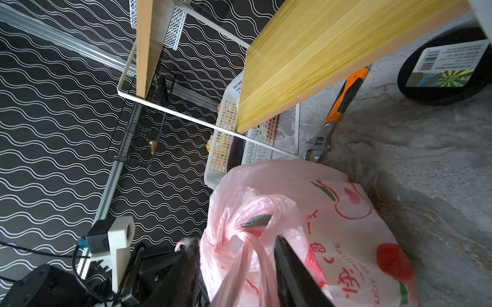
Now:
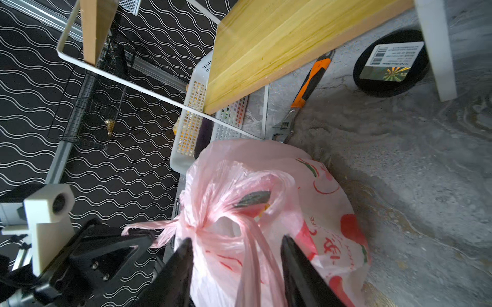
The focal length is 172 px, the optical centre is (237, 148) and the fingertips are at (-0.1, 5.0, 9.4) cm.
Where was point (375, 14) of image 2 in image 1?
[421, 23]
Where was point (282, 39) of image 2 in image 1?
[313, 57]
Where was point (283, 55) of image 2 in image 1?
[315, 74]
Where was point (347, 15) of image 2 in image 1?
[386, 28]
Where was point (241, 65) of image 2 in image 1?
[272, 85]
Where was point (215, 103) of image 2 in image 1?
[246, 122]
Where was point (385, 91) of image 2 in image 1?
[441, 99]
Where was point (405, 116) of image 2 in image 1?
[472, 126]
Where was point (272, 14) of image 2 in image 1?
[301, 34]
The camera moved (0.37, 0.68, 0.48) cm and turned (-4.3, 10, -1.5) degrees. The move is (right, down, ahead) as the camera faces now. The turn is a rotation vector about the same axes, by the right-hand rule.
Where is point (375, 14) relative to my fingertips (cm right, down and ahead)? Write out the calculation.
In image 1: (421, 23)
Lens distortion: small
With the camera's turn undone = (421, 23) rotated by (4.3, -10, 1.5) degrees = (376, 28)
Parallax in y = 28 - 14 = 14 px
Pixels from centre = 28 - 148 = -120 px
Depth = (focal length × move down - pixels from centre × move ahead) / parallax = (172 × 0.68 - (-120) × 0.48) / 14 = (116.96 - (-57.6)) / 14 = 174.56 / 14 = 12.5 cm
Right of the camera ≈ 10.1 cm
Down from the camera ≈ -9.2 cm
From the fingertips = (right, down, depth) - fingertips = (10.1, -9.2, 12.5) - (-0.1, 5.0, 9.4) = (10.2, -14.2, 3.1) cm
If I closed now, would that point be between the fingertips? no
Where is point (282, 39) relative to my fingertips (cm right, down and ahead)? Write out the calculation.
In image 1: (313, 57)
Lens distortion: small, but non-square pixels can throw off triangulation
Depth by eye ≈ 19.4 cm
Right of the camera ≈ 5.1 cm
Down from the camera ≈ -11.6 cm
From the fingertips = (right, down, depth) - fingertips = (5.1, -11.6, 19.4) - (-0.1, 5.0, 9.4) = (5.2, -16.6, 10.0) cm
If I closed now, would that point be between the fingertips? no
